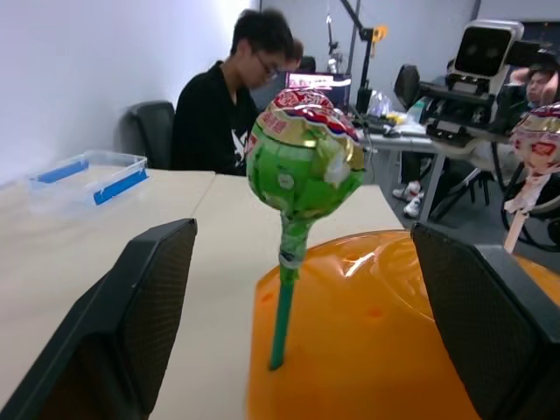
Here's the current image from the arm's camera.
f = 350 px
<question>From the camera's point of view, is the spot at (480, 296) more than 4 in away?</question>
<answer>No</answer>
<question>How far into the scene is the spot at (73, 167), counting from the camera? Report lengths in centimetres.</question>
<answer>Maybe 70.2 cm.</answer>
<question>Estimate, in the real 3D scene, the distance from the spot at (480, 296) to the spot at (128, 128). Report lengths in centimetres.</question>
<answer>About 97.2 cm, straight-line.</answer>
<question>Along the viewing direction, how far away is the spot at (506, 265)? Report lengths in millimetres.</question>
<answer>It's about 69 mm away.</answer>
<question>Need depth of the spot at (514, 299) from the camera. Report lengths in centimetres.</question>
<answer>The camera is 6.2 cm from the spot at (514, 299).</answer>
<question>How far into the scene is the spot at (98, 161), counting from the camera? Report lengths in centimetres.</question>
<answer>The spot at (98, 161) sits about 77.7 cm away.</answer>
